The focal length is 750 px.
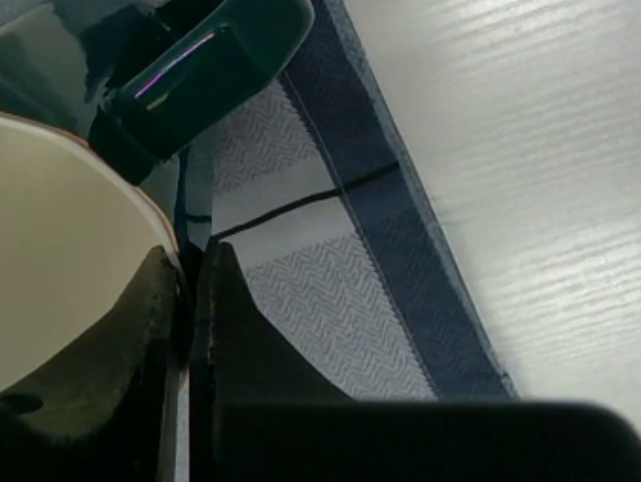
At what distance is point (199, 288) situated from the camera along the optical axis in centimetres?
12.0

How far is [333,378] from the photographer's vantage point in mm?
264

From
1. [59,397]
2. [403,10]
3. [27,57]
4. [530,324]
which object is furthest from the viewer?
[530,324]

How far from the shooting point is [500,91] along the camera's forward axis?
0.23m

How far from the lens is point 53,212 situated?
160mm

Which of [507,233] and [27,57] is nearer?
[27,57]

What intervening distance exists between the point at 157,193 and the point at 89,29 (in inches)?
2.10

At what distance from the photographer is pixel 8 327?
0.16 m

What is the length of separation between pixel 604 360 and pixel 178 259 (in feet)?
0.57

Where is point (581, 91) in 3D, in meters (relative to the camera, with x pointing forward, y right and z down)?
(0.233, 0.078, -0.045)

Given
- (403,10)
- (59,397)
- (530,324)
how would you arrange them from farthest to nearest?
1. (530,324)
2. (403,10)
3. (59,397)

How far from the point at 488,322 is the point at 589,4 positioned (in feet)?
0.34

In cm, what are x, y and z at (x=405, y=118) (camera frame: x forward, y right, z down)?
(23.9, 2.6, -3.9)

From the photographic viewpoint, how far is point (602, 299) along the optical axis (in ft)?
0.82

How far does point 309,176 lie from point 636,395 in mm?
126

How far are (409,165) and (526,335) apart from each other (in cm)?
6.7

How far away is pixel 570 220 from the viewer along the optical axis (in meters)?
0.24

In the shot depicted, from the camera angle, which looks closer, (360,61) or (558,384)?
(360,61)

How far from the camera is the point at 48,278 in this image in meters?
0.16

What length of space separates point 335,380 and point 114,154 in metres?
0.15

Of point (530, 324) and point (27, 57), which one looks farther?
point (530, 324)

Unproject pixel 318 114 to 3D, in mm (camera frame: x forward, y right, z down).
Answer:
(238, -1, -40)

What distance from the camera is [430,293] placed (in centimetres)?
25.2
